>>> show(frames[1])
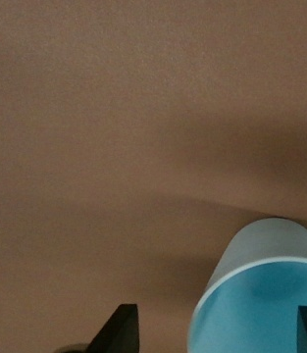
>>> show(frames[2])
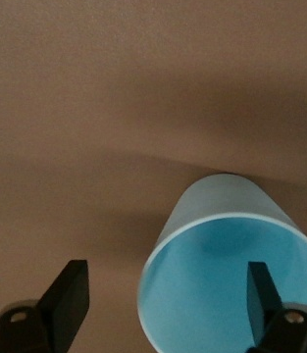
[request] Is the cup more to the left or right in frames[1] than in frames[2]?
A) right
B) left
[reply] A
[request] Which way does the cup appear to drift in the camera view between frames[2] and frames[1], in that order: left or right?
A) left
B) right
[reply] B
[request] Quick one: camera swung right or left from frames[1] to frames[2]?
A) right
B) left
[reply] A
